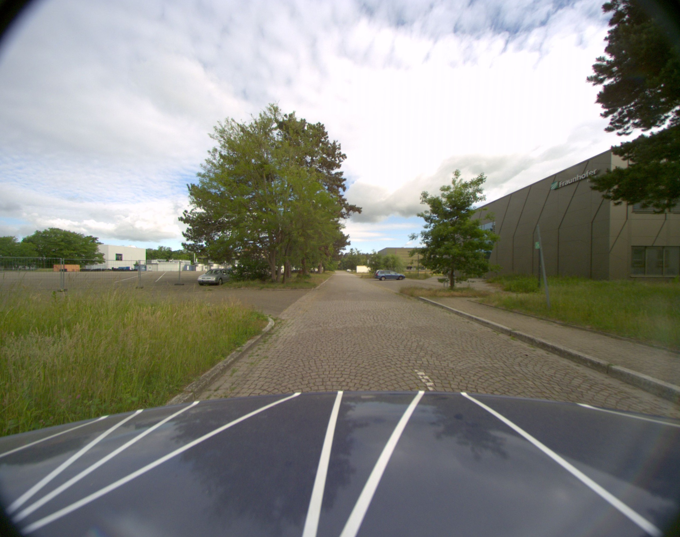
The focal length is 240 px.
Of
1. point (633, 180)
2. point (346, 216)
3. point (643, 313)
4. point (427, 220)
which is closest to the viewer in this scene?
point (643, 313)

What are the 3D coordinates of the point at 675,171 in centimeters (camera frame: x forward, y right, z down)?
(639, 892, -256)

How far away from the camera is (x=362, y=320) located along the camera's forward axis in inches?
300

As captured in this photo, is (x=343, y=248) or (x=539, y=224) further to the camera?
(x=343, y=248)

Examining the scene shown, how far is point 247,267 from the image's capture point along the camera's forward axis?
20.0m

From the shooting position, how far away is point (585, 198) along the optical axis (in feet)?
61.8

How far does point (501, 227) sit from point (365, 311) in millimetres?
27408

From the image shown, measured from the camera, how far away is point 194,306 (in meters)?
6.19

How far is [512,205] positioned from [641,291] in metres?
16.6

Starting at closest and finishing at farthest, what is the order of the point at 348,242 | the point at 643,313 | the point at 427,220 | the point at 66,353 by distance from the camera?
the point at 66,353 < the point at 643,313 < the point at 427,220 < the point at 348,242

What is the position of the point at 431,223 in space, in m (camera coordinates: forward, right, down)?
(16.01, 6.08, -2.95)

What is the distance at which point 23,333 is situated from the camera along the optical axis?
155 inches

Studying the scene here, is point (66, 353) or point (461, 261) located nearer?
point (66, 353)

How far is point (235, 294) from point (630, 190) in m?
18.2

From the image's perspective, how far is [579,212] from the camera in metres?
19.4

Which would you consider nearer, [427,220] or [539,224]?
[427,220]

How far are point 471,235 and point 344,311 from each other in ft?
31.0

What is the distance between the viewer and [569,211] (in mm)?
20158

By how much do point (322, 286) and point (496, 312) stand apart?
16.1m

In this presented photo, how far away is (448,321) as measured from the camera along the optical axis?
26.5 feet

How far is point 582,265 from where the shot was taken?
1905 cm

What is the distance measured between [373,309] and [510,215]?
26158 millimetres

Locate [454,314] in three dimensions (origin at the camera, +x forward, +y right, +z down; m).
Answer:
(8.86, 4.22, 1.70)
